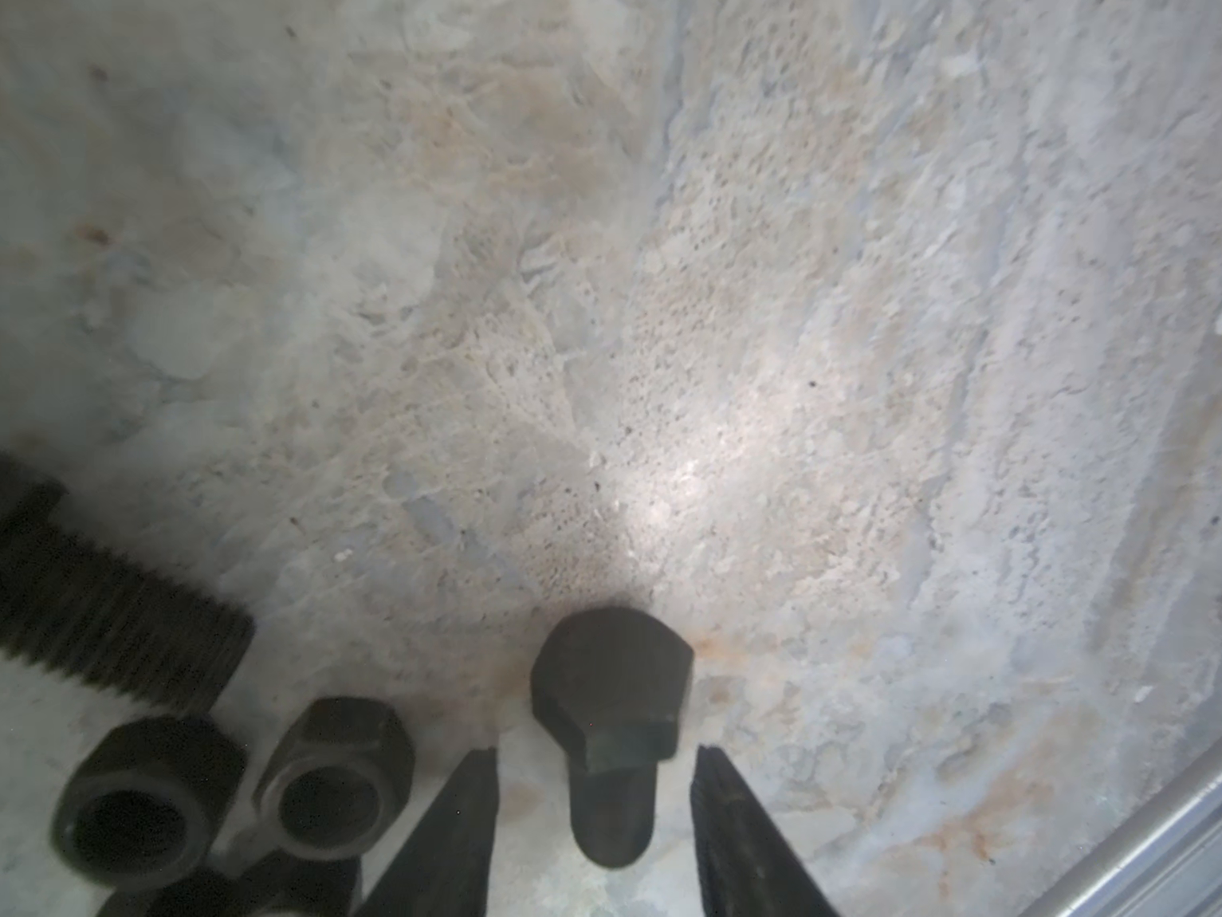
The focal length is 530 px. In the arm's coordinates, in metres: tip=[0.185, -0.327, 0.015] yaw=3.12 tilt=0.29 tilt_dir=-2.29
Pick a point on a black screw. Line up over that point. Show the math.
Black screw: at (611, 690)
Spot straight below the gripper: (590, 779)
Offset right in the picture ≈ 0.002 m
Offset up in the picture ≈ 0.023 m
Picture right, in the arm's axes = (cos(yaw), sin(yaw)) = (cos(3.12), sin(3.12)) = (-1.000, 0.022)
Picture up, in the arm's axes = (-sin(yaw), cos(yaw)) = (-0.022, -1.000)
Move = offset right × picture right + offset up × picture up = 0.002 × (-1.000, 0.022) + 0.023 × (-0.022, -1.000) = (-0.003, -0.023) m
Goal = tip + move = (0.185, -0.327) + (-0.003, -0.023) = (0.182, -0.350) m
Length of the move = √((-0.003)² + (-0.023)²) = 0.023 m
Lined up before moving (within 0.02 m)? 0.023 ≥ 0.02, so no
